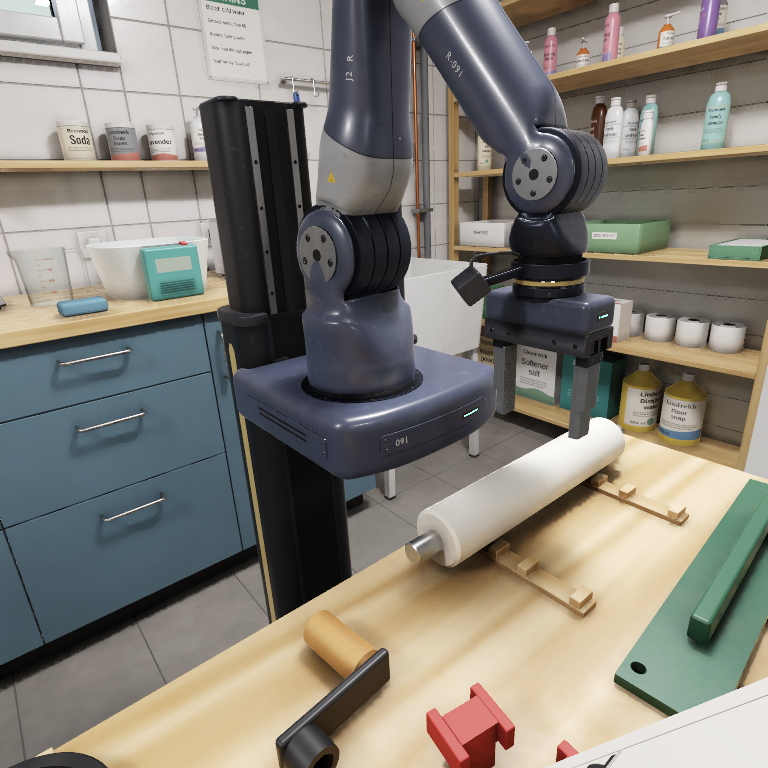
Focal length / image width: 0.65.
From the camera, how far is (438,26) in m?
0.44

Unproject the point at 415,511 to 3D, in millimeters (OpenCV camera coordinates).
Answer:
(120, 485, 1947)

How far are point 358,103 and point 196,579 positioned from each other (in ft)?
5.06

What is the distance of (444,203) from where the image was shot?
260.0cm

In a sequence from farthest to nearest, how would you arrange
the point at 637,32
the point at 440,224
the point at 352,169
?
1. the point at 440,224
2. the point at 637,32
3. the point at 352,169

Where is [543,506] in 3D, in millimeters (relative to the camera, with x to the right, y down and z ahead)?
(164, 126, 527)

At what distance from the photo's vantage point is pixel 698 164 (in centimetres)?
192.4

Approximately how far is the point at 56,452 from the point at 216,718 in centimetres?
109.2

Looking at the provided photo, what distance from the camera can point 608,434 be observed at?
59.9 cm

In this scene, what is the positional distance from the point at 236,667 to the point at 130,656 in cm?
125.7

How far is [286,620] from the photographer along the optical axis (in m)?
0.43

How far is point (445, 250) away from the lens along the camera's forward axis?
267.9 cm

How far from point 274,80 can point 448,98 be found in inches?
33.95

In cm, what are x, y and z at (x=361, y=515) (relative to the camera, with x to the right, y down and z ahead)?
(-8.5, 49.8, 193.9)

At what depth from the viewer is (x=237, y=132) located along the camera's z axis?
683 mm

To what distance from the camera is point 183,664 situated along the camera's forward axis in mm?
1347

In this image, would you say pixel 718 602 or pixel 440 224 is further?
pixel 440 224

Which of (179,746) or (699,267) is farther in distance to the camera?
(699,267)

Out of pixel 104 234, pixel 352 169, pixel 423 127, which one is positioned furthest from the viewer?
pixel 423 127

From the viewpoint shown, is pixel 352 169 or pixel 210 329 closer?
pixel 352 169

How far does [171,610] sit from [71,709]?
333 mm

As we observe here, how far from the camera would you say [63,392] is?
3.919 ft

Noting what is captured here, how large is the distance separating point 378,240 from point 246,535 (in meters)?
1.28
